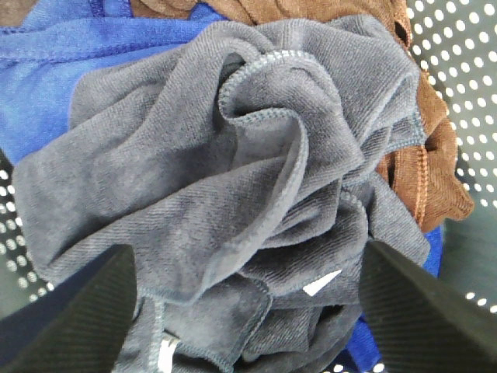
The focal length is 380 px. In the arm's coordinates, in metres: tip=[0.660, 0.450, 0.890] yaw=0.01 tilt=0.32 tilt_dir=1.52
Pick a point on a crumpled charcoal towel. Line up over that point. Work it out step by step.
Crumpled charcoal towel: at (234, 172)
Spot straight below the gripper: (244, 252)
Error right in the image ≈ -0.004 m
Error up in the image ≈ 0.028 m
Image right, in the arm's axes = (cos(yaw), sin(yaw)) = (cos(0.01), sin(0.01)) = (1.000, 0.010)
Image up, in the arm's axes = (-sin(yaw), cos(yaw)) = (-0.010, 1.000)
Move = error right × image right + error up × image up = -0.004 × (1.000, 0.010) + 0.028 × (-0.010, 1.000) = (-0.004, 0.028) m
Goal = tip + move = (0.660, 0.450) + (-0.004, 0.028) = (0.656, 0.478) m
Length of the move = √((-0.004)² + 0.028²) = 0.028 m
Lined up to begin with (within 0.02 m)? 0.028 ≥ 0.02, so no
